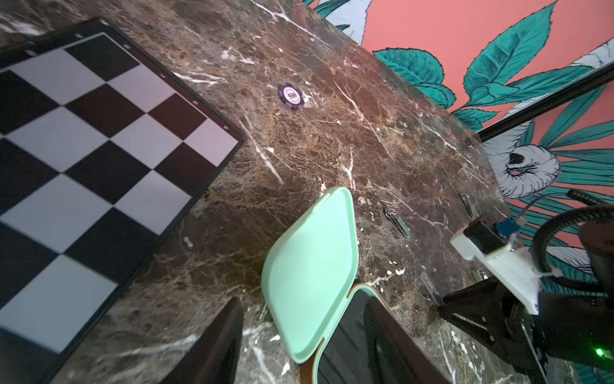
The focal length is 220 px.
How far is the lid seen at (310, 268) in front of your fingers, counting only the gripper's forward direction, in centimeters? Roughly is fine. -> Approx. 6 cm.
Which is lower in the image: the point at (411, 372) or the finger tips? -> In the image, the point at (411, 372) appears lower than the finger tips.
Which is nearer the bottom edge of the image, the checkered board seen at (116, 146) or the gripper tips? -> The gripper tips are closer to the bottom edge than the checkered board seen at (116, 146).
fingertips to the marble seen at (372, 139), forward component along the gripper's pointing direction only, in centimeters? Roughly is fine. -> The marble seen at (372, 139): 31 cm.
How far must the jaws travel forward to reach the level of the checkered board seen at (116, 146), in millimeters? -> Around 79 mm forward.
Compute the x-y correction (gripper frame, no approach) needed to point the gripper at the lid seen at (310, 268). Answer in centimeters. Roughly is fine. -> It's 1 cm right and 4 cm down.
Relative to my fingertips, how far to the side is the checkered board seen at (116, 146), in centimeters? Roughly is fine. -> 13 cm left, approximately.
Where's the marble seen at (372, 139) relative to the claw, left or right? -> It's right for the marble seen at (372, 139).
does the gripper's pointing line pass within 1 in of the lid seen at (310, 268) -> No
